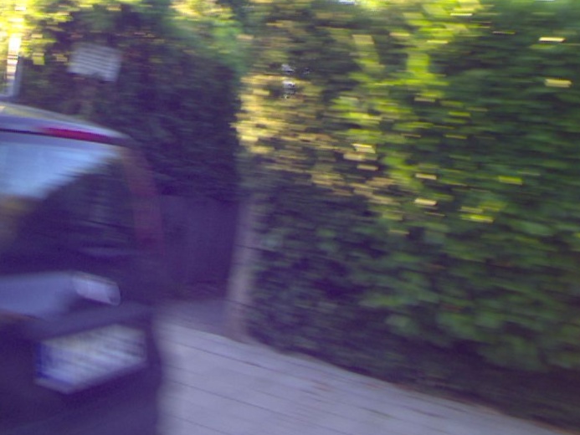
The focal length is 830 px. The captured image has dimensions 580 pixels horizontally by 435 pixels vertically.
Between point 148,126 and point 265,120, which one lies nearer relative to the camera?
point 265,120

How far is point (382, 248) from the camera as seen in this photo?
6006mm

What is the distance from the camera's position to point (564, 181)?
215 inches

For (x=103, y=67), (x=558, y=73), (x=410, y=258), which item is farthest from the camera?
(x=103, y=67)

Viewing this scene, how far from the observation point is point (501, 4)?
5.63m

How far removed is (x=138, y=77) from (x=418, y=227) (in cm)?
341

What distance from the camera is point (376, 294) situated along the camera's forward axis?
6.05m

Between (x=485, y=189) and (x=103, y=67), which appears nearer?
(x=485, y=189)

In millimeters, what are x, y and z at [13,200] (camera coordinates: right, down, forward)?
(-877, -46, 2543)

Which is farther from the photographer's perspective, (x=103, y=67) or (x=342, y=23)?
(x=103, y=67)

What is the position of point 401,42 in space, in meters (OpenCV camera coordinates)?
(0.73, -1.15, 5.80)

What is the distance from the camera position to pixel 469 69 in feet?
18.6

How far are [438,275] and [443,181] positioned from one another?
0.60 meters

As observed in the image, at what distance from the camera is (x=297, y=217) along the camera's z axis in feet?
21.0

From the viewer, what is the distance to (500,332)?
5734 mm

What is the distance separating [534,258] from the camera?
555cm

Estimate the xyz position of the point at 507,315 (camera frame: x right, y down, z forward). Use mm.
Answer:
(1298, 565, 5690)

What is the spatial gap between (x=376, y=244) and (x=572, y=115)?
143 cm

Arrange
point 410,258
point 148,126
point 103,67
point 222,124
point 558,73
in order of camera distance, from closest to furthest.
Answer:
point 558,73, point 410,258, point 103,67, point 148,126, point 222,124

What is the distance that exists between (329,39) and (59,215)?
3653 mm

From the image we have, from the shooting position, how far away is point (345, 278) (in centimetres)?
631

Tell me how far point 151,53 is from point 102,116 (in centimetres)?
75

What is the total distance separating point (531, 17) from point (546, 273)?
59.8 inches
